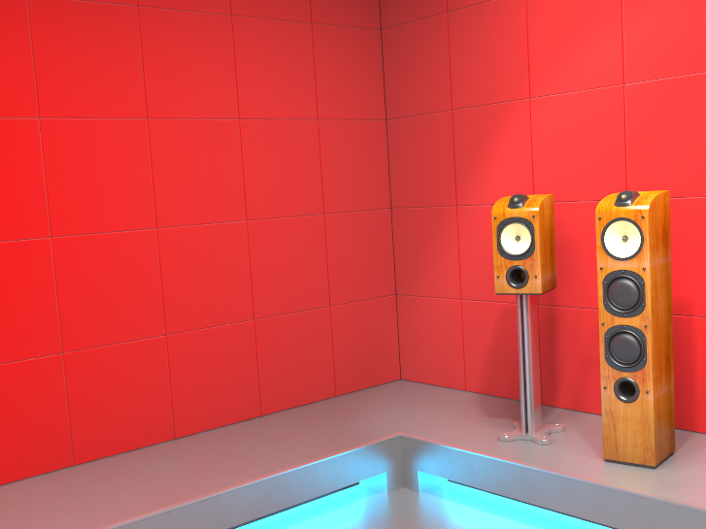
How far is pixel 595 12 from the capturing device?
151 inches

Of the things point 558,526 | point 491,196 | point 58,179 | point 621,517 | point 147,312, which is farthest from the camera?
point 491,196

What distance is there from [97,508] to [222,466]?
0.58 meters

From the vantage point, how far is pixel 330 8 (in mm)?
4610

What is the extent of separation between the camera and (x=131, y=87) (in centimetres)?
386

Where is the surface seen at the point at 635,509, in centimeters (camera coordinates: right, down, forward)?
(100, 86, 303)

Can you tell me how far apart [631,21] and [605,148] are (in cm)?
54

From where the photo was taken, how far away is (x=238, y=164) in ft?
13.9

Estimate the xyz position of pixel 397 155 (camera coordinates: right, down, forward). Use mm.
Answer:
(250, -610, 4857)

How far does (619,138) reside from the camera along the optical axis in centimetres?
381

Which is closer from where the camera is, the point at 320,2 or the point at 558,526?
the point at 558,526

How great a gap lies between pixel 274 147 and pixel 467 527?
209 centimetres

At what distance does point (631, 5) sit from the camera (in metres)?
3.71

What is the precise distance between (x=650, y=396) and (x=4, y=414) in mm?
2568

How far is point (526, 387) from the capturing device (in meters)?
3.70

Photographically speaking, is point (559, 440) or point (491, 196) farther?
point (491, 196)

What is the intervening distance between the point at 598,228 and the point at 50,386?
2346mm

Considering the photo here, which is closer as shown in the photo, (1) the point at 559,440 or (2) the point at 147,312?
(1) the point at 559,440

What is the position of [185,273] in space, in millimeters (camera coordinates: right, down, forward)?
(-792, 42, 4069)

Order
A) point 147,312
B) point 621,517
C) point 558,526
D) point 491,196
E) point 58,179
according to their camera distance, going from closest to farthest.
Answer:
point 621,517
point 558,526
point 58,179
point 147,312
point 491,196

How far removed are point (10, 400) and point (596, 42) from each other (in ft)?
9.69

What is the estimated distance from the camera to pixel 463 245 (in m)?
4.56

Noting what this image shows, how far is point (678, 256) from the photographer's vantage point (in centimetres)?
366
